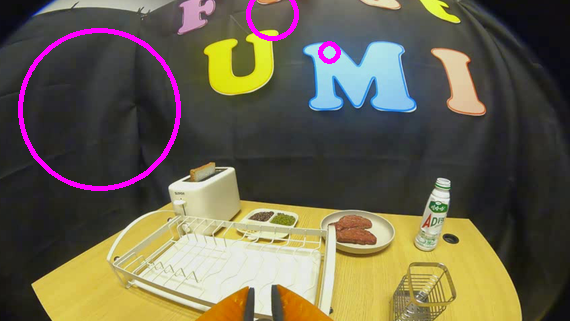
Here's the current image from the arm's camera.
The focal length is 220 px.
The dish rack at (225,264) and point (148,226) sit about 41.4 centimetres from each other.
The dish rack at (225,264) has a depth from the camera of 41.1 centimetres.
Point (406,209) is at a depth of 67.2 centimetres.
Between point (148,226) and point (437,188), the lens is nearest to point (437,188).
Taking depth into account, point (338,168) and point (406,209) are 29.6 centimetres apart.
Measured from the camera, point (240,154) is 81.8 centimetres away.
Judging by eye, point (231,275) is 37.0 centimetres from the camera.
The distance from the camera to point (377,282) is 34.1 centimetres.
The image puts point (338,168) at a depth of 73.0 centimetres.
